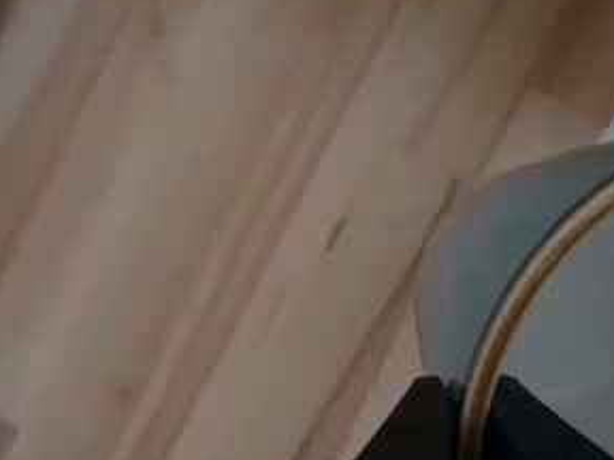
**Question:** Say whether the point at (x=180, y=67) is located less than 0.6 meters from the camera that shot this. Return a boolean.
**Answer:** true

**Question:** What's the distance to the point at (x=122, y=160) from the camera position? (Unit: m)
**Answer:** 0.338

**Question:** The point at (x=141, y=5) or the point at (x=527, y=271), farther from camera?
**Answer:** point at (x=141, y=5)

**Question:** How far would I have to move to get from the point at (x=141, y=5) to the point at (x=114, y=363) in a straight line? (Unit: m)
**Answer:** 0.166

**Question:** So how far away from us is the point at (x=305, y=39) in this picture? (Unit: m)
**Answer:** 0.333

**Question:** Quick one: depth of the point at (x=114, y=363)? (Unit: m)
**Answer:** 0.323

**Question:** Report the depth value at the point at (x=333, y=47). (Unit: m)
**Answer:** 0.331

